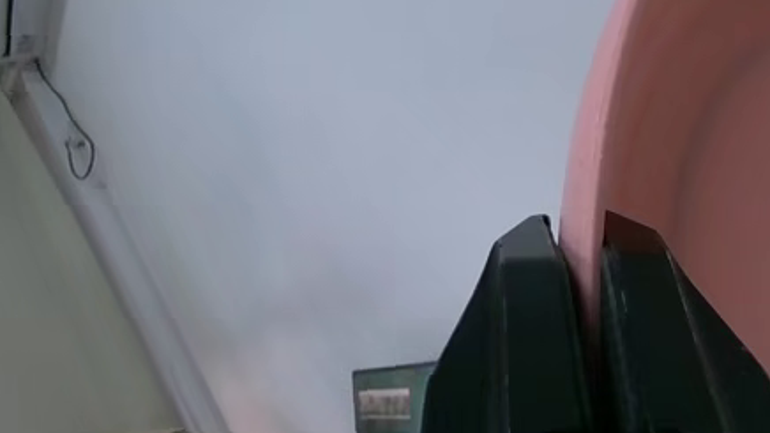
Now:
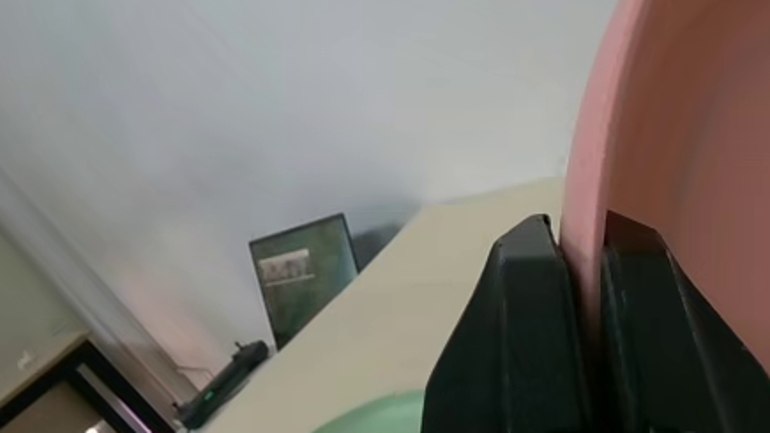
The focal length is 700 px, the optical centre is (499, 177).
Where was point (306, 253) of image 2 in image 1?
[406, 393]
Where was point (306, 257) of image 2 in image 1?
[406, 396]
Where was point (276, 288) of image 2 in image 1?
[370, 422]
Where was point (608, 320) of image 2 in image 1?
on the gripper
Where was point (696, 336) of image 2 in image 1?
on the gripper
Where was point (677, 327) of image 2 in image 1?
on the gripper
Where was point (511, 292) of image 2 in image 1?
on the gripper
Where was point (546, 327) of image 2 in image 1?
on the gripper
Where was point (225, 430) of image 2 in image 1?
out of view
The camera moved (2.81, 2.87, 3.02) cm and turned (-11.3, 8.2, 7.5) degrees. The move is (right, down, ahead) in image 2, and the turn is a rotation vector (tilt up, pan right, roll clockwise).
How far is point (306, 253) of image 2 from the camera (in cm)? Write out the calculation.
Same point in image 1: (406, 393)
Lens distortion: small
Without the rotation = (406, 393) rotated by (11.3, -8.2, -7.5) degrees = (328, 269)
Shift in x = 328 - 306 = 22 px
Pixels from centre = 328 - 499 = -171 px
Depth = (focal length * move right - pixels from centre * move ahead) / shift = (700 * 2.81 - (-171) * 3.02) / 22 = (1967 - (-516.42)) / 22 = 2483.42 / 22 = 112.9 cm
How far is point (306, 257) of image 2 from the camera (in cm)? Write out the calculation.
Same point in image 1: (406, 396)
Lens distortion: small
Without the rotation = (406, 396) rotated by (11.3, -8.2, -7.5) degrees = (328, 272)
Shift in x = 328 - 306 = 22 px
Pixels from centre = 328 - 499 = -171 px
Depth = (focal length * move right - pixels from centre * move ahead) / shift = (700 * 2.81 - (-171) * 3.02) / 22 = (1967 - (-516.42)) / 22 = 2483.42 / 22 = 112.9 cm
